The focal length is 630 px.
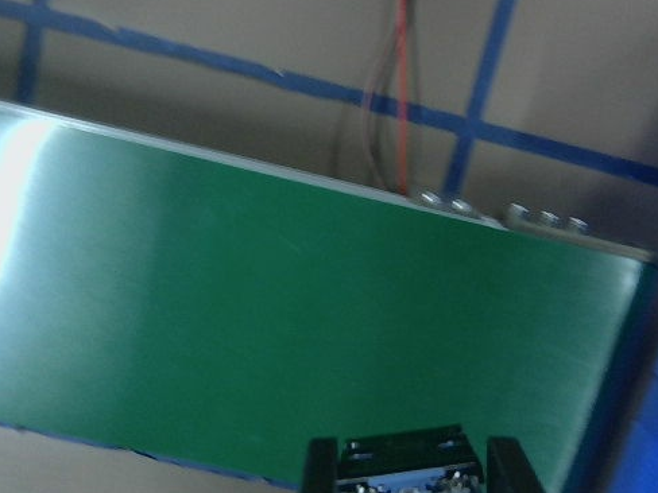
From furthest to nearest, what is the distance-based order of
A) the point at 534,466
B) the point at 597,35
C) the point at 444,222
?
1. the point at 597,35
2. the point at 534,466
3. the point at 444,222

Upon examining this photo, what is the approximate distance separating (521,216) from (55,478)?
12.79 inches

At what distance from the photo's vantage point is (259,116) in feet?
1.125

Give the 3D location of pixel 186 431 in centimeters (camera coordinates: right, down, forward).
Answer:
(-6.8, 8.9, 30.5)

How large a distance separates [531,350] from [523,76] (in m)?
0.147

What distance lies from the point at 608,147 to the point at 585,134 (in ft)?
0.050

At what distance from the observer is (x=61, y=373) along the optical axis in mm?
302

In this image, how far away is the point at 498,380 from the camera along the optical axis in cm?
29.4

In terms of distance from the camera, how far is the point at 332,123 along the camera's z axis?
1.122 feet

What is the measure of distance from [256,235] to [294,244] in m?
0.018

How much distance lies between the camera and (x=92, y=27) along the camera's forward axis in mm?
337

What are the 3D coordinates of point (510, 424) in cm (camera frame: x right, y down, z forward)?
(8.8, 8.7, 29.8)

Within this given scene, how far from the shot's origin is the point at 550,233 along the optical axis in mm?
278

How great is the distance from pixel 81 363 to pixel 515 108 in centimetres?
25.6

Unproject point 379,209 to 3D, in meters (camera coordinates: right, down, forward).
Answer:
(0.023, -0.017, 0.280)

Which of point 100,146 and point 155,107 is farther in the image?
point 155,107

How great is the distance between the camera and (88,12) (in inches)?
13.19

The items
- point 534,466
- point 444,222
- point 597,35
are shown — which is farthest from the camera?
point 597,35

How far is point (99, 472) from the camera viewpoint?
0.397m

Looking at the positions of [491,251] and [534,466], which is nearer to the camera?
[491,251]

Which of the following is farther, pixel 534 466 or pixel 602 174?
pixel 602 174

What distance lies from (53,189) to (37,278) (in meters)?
0.042

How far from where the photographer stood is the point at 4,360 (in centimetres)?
30.2
